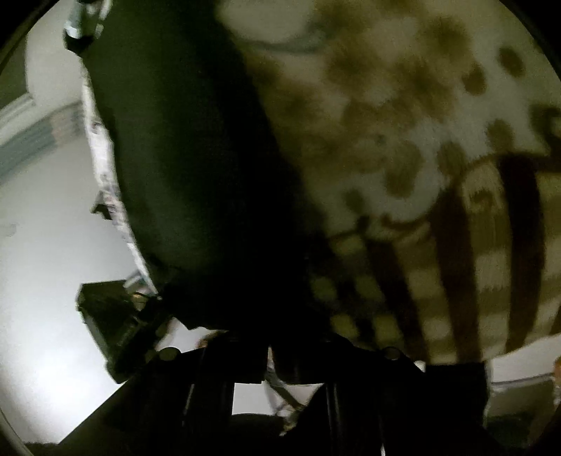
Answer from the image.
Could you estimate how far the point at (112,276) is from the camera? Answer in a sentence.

The depth of the point at (112,276) is 1.34 meters.

